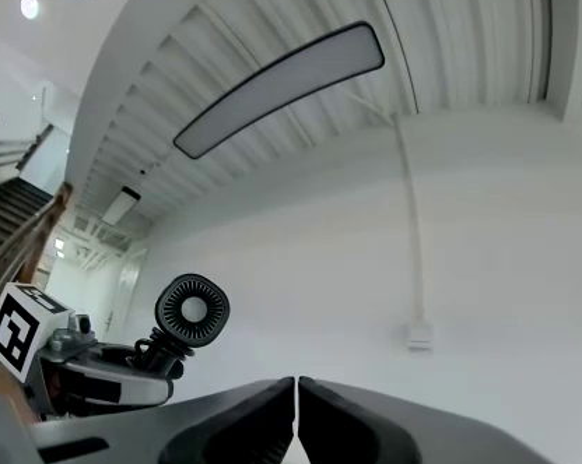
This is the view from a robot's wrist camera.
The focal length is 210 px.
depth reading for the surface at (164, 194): 2.45 m
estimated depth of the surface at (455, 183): 0.82 m
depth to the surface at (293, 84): 0.90 m
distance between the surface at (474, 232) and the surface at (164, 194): 2.93 m
